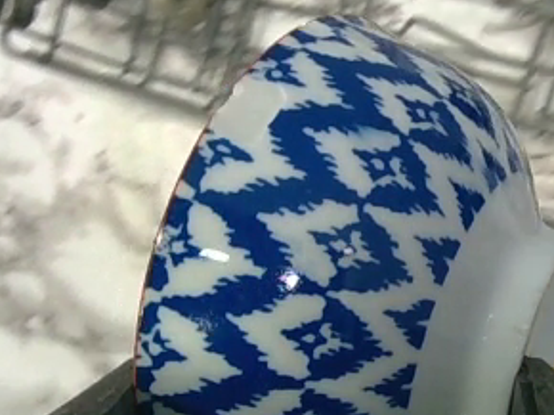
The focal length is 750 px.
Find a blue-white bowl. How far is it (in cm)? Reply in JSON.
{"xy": [356, 276], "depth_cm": 11.5}
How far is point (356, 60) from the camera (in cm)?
12.8
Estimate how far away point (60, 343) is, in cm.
52.2
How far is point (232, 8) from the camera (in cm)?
45.7
